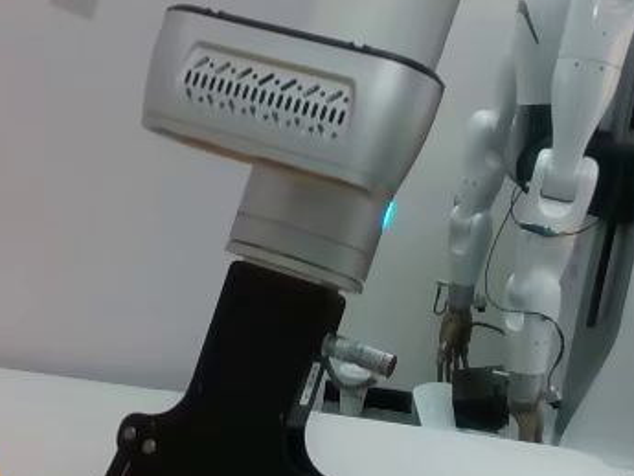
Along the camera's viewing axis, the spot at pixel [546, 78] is 2.0 meters out.
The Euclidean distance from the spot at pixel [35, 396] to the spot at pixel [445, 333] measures 1.7 meters.
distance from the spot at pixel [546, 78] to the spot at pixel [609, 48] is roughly 0.2 meters
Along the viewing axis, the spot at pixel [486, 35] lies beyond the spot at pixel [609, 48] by 0.8 meters.
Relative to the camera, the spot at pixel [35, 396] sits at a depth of 0.7 meters.
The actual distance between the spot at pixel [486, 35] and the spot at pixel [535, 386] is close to 1.0 meters.
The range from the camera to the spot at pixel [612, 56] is 1.8 meters.
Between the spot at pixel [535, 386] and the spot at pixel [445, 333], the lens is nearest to the spot at pixel [535, 386].
